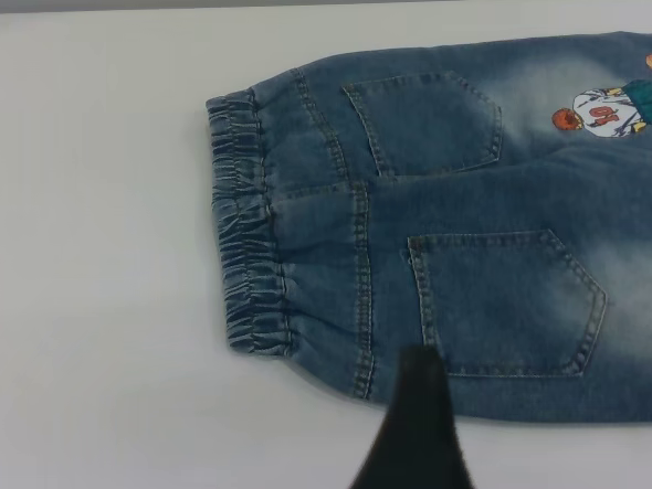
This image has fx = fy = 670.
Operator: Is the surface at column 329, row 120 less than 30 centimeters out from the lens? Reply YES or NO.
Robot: NO
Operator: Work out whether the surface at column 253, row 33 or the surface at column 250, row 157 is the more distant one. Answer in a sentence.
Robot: It's the surface at column 253, row 33.
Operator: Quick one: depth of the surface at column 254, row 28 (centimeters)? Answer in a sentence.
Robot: It's roughly 66.2 centimeters from the lens.
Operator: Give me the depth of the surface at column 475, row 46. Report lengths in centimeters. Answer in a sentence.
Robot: Its depth is about 61.6 centimeters.
